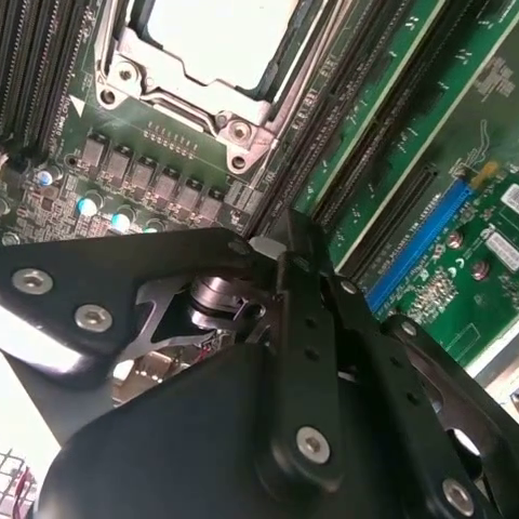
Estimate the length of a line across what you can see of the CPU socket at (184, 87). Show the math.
Physical span ≈ 7.9 cm
Edge pixels: (96, 87), (306, 87)
Span in pixels = 306 − 96 = 210 px
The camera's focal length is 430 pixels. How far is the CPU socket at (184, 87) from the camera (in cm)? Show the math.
Distance from the camera = focal length × physical span ÷ span in pixels = 430 × 7.9 ÷ 210 = 16.2 cm
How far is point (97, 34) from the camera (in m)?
0.154
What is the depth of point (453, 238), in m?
0.166
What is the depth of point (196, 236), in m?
0.114
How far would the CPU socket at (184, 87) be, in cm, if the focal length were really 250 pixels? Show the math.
Distance from the camera = focal length × physical span ÷ span in pixels = 250 × 7.9 ÷ 210 = 9.4 cm
